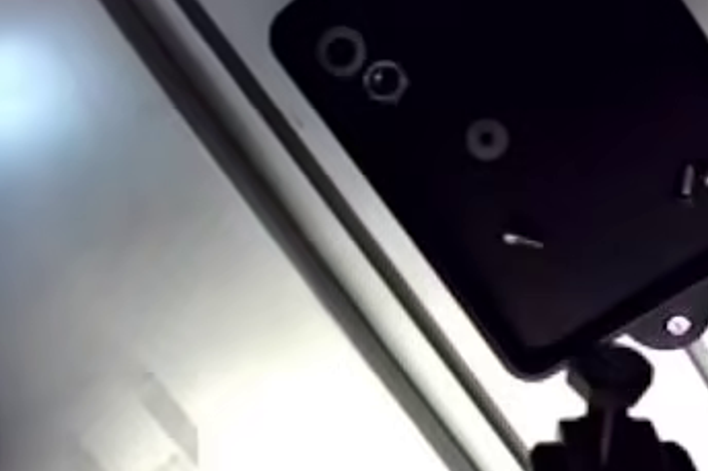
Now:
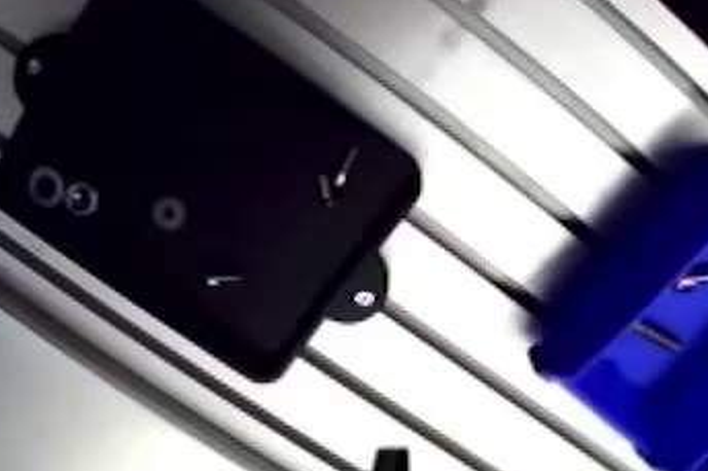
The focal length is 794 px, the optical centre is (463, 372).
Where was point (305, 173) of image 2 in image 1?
[672, 157]
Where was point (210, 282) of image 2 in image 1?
[507, 238]
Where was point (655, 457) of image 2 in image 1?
out of view
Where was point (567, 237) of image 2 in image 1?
out of view
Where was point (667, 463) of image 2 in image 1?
out of view
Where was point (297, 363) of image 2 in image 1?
[561, 367]
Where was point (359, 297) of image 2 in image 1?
[673, 322]
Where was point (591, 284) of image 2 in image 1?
out of view
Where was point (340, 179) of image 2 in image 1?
out of view
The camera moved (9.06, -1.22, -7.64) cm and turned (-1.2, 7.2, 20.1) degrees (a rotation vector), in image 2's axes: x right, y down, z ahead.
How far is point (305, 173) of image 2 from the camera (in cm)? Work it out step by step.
Match in image 1: (672, 157)
Lens distortion: too large to triangulate
Estimated depth ≈ 39.5 cm
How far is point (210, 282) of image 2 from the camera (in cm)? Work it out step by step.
Match in image 1: (507, 238)
Lens distortion: too large to triangulate
Estimated depth ≈ 41.2 cm
